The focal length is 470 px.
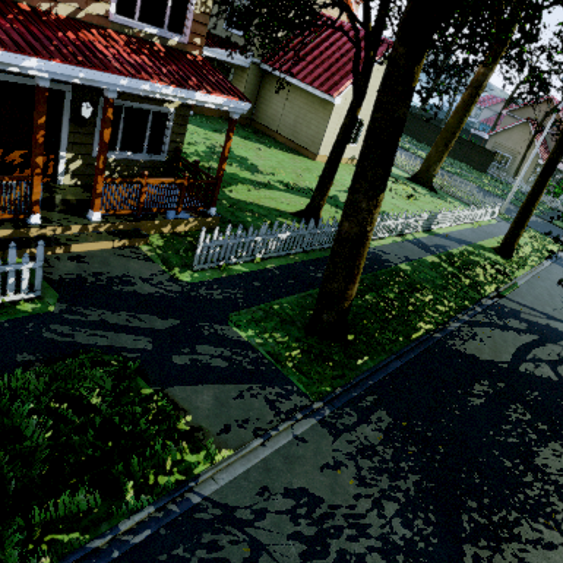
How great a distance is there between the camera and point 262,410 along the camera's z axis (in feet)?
26.3

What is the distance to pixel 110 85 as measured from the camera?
9.53 meters

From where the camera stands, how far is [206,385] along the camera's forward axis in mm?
8098

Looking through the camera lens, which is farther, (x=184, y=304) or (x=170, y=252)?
(x=170, y=252)

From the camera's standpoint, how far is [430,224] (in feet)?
68.3

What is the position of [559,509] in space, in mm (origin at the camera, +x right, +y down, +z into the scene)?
(5082, 4184, 7692)

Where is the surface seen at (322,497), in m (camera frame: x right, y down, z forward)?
(0.63, 3.19, 6.73)

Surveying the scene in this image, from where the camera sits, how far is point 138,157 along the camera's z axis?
13.1 meters

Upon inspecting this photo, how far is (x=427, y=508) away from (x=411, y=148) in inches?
1686

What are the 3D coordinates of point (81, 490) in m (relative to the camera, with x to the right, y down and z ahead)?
(-2.33, 2.51, 5.93)

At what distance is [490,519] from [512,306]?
10836 mm

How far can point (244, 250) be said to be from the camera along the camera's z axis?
12.2m

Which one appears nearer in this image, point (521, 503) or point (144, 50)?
point (521, 503)

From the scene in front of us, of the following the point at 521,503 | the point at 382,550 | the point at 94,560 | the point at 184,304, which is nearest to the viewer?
the point at 94,560

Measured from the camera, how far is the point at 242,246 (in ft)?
43.0

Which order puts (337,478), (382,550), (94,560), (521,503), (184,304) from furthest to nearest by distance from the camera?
1. (184,304)
2. (521,503)
3. (337,478)
4. (382,550)
5. (94,560)

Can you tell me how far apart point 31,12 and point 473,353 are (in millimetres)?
12112

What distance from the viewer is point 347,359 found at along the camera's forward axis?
10072mm

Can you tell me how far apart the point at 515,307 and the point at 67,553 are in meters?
15.4

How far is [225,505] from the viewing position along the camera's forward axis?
248 inches

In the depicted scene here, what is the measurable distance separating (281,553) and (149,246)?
25.2ft

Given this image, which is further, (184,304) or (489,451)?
(184,304)

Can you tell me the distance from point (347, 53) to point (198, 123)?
8553mm
